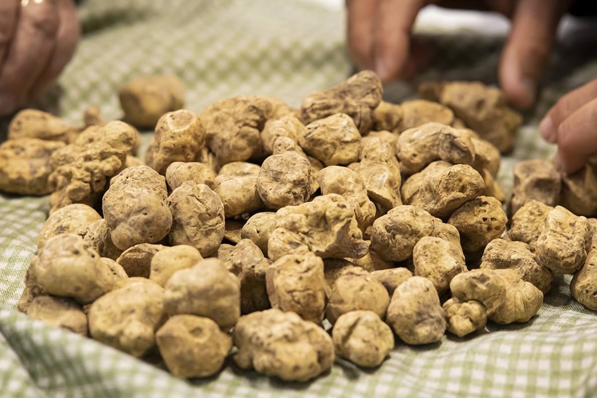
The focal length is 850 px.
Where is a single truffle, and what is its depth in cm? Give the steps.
Position in the image: (282, 346)
Edges: (233, 334), (334, 357)
Apparent size = √((334 − 233)² + (357 − 334)²) = 104 px
Real size ≈ 4.0 cm
Distance from the camera = focal length × real size / apparent size = 850 × 4.0 / 104 = 32.7 cm
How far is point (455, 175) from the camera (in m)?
0.394
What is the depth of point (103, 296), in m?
0.347
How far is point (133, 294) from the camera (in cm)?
34.3
